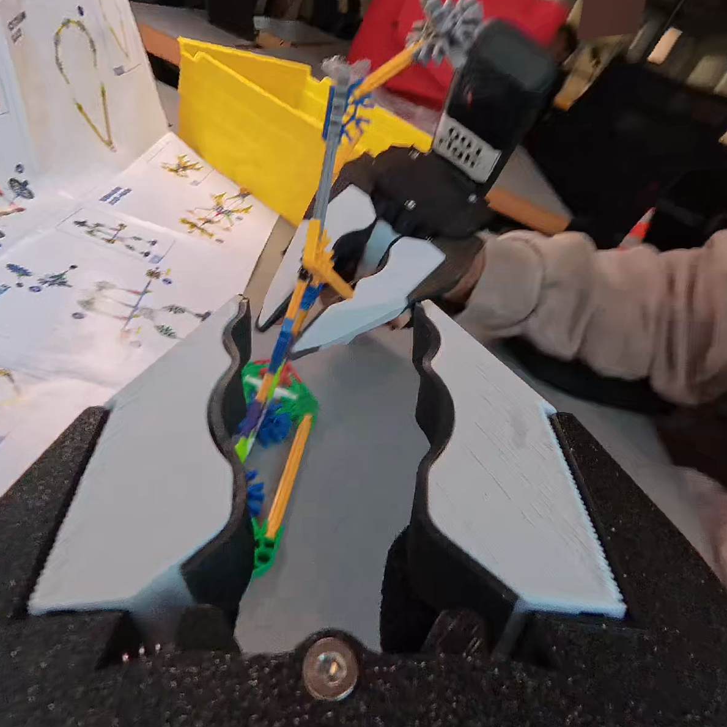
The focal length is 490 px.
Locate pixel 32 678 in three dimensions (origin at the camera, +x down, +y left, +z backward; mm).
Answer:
(35, 37, -53)

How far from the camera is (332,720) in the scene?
0.164ft

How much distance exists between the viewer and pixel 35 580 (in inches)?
2.45

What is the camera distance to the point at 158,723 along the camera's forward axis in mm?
47

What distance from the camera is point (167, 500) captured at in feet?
0.243

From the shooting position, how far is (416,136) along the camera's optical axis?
601mm

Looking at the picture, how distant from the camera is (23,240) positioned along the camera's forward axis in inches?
12.41

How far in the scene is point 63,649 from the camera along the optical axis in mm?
56

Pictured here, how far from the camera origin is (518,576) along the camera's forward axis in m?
0.067

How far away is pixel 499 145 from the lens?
26.0 cm
